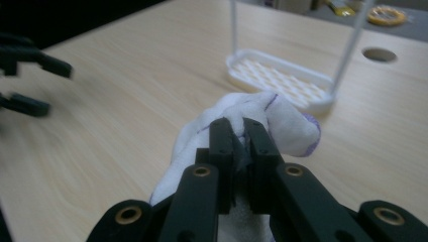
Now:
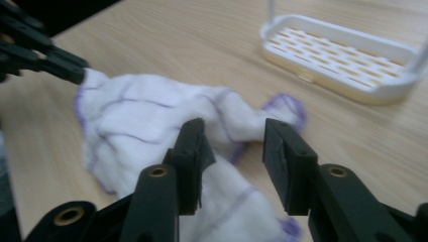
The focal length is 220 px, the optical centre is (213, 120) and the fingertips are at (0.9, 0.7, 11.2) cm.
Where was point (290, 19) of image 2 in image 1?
[248, 53]
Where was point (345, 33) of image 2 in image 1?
[288, 66]
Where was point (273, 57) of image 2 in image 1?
[236, 82]
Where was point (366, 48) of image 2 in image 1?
[302, 77]
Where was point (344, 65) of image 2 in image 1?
[287, 88]
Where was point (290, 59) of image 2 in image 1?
[250, 84]
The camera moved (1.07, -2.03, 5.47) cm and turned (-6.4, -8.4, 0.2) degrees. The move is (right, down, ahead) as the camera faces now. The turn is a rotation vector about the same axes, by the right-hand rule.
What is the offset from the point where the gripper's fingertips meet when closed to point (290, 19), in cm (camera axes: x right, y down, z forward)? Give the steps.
Same point in image 1: (248, 53)
Lens distortion: small
With the camera's turn undone = (248, 53) rotated by (6.4, 8.4, -0.2) degrees = (284, 22)
Shift in x = 284 - 290 = -6 px, too small to triangulate
Depth by eye: about 27.6 cm
Right of the camera = (x - centre x) * depth / focal length = (290 - 213) * 27.6 / 220 = 9.7 cm
Down from the camera = (y - centre y) * depth / focal length = (19 - 120) * 27.6 / 220 = -12.7 cm
From the fingertips = (right, down, depth) - fingertips = (9.7, -12.7, 27.6) - (0.9, 0.7, 11.2) = (8.8, -13.4, 16.4) cm
Would the fingertips close on that exact spot? no
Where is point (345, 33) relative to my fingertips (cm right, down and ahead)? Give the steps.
Same point in image 1: (288, 66)
Lens distortion: small, but the shift is too small to rely on once the turn is undone
Depth by eye: about 23.8 cm
Right of the camera = (x - centre x) * depth / focal length = (345 - 213) * 23.8 / 220 = 14.3 cm
Down from the camera = (y - centre y) * depth / focal length = (33 - 120) * 23.8 / 220 = -9.4 cm
From the fingertips = (right, down, depth) - fingertips = (14.3, -9.4, 23.8) - (0.9, 0.7, 11.2) = (13.4, -10.1, 12.6) cm
Would the fingertips close on that exact spot? no
